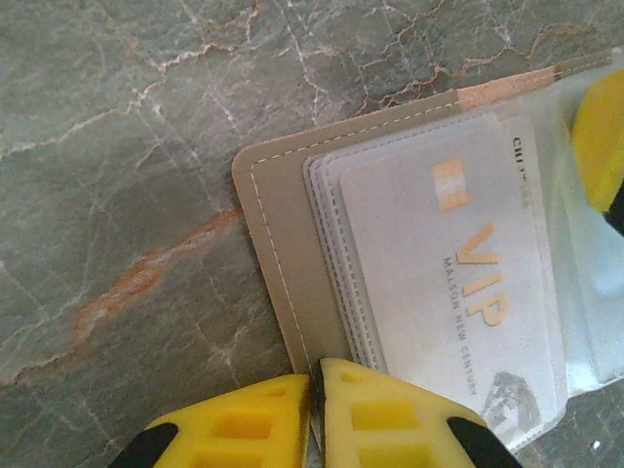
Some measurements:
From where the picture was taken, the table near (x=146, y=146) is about 0.08 m away.
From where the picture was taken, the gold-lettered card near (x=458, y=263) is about 0.09 m away.
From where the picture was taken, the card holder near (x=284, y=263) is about 0.09 m away.
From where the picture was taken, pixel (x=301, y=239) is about 0.09 m away.
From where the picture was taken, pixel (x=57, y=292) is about 0.07 m away.
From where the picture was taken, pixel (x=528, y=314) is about 0.10 m away.
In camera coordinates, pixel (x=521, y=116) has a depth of 0.09 m.
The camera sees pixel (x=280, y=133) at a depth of 0.09 m.
